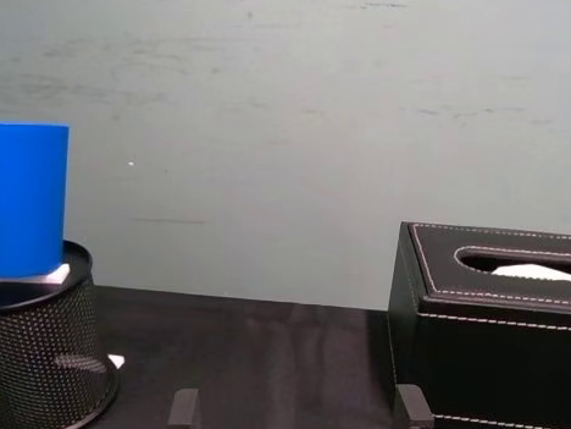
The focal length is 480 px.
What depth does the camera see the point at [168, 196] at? It's roughly 73.2 cm from the lens.
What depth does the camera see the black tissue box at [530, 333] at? It's roughly 26.6 cm from the lens.
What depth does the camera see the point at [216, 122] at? It's roughly 68.9 cm from the lens.
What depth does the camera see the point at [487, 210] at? It's roughly 71.1 cm from the lens.
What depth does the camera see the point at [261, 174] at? It's roughly 71.1 cm from the lens.
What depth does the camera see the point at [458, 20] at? It's roughly 62.8 cm from the lens.
